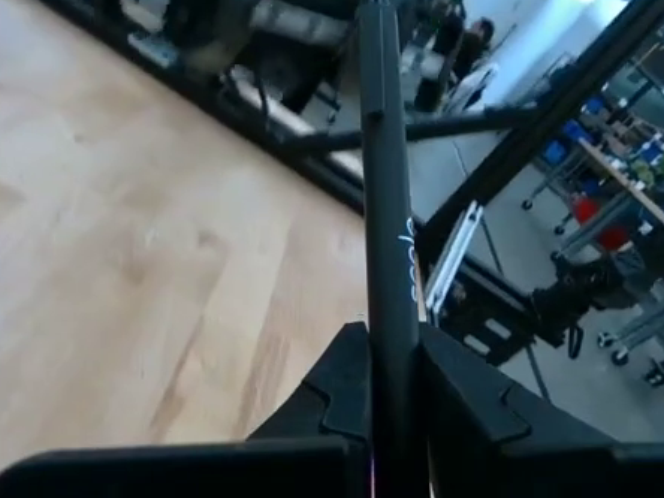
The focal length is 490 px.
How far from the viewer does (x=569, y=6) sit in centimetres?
409.6

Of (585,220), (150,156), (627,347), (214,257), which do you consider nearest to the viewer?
(214,257)

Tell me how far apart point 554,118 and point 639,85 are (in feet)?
15.519

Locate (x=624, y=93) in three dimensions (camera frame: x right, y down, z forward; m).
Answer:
(2.697, -1.434, 4.363)

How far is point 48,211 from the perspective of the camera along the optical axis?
0.332 m

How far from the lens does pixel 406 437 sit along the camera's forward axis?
8.2 cm

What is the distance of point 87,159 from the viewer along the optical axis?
0.395 meters

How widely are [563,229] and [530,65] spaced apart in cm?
154.2

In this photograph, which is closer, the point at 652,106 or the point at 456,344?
the point at 456,344

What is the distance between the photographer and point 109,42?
543 millimetres

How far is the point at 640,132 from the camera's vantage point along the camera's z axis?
4.240 meters

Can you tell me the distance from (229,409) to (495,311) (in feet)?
1.575

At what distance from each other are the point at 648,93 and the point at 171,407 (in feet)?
16.906

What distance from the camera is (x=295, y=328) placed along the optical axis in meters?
0.398

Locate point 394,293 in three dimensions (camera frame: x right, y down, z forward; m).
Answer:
(0.012, 0.009, 0.092)

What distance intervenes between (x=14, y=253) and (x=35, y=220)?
0.034m

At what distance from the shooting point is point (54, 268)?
303mm

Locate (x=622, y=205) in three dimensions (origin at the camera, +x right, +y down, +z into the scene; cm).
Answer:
(231.1, -34.4, 375.7)

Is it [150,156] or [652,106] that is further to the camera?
[652,106]

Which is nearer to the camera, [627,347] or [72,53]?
[72,53]

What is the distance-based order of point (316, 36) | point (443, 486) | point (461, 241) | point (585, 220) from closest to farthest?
point (443, 486) < point (316, 36) < point (461, 241) < point (585, 220)

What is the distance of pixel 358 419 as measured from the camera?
6.3 cm

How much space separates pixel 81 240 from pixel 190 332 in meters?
0.097
